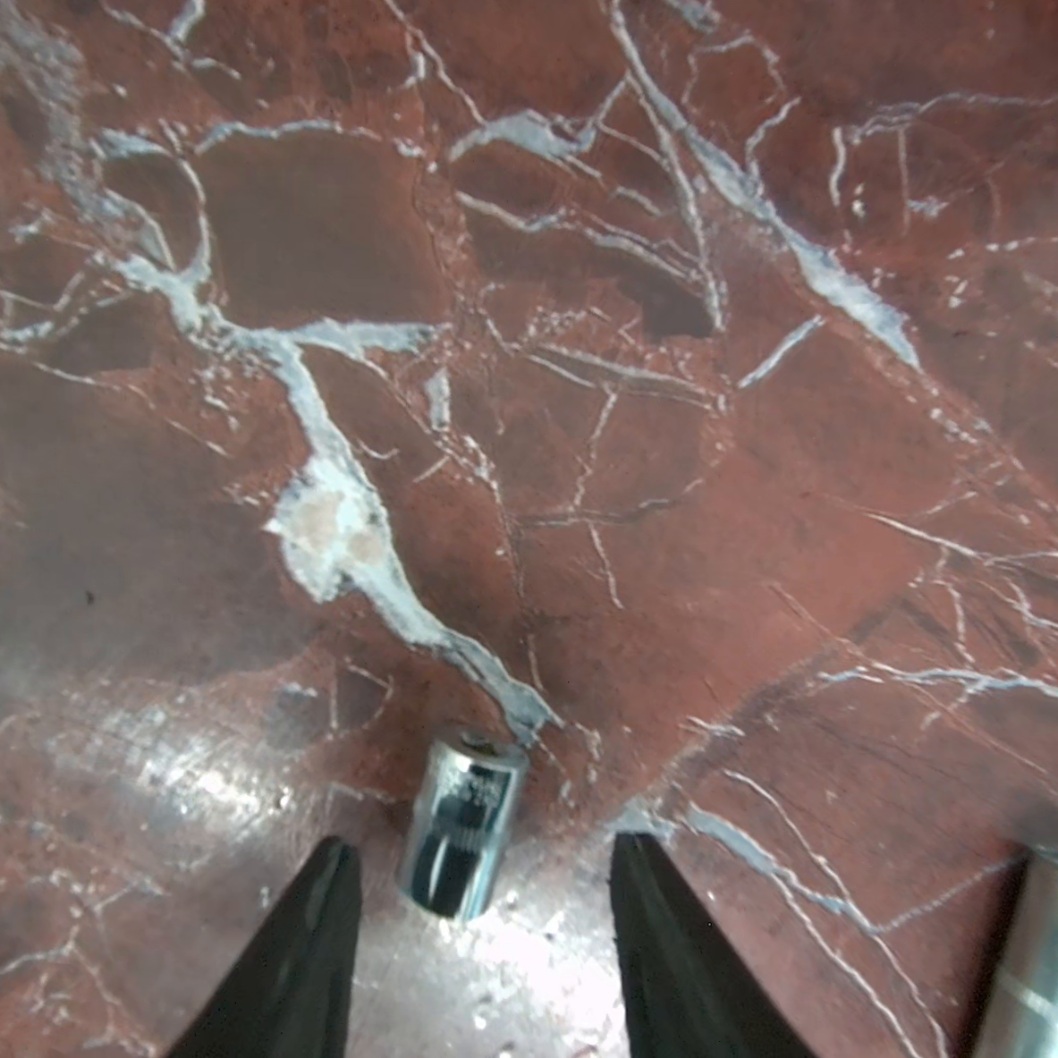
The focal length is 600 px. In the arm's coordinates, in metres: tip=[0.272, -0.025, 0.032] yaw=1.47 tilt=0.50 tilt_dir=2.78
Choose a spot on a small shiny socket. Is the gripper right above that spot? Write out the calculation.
Small shiny socket: at (464, 826)
Going straight down, the gripper lands at: (477, 836)
Gap right in the image ≈ -0.002 m
Gap up in the image ≈ 0.002 m
Image right, in the arm's axes = (cos(yaw), sin(yaw)) = (cos(1.47), sin(1.47)) = (0.101, 0.995)
Image up, in the arm's axes = (-sin(yaw), cos(yaw)) = (-0.995, 0.101)
Move = gap right · image right + gap up · image up = -0.002 · (0.101, 0.995) + 0.002 · (-0.995, 0.101) = (-0.002, -0.002) m
New position = tip + move = (0.272, -0.025) + (-0.002, -0.002) = (0.270, -0.027) m
Length of the move = √((-0.002)² + (-0.002)²) = 0.003 m
Lined up (within 0.02 m)? 0.003 < 0.02, so yes
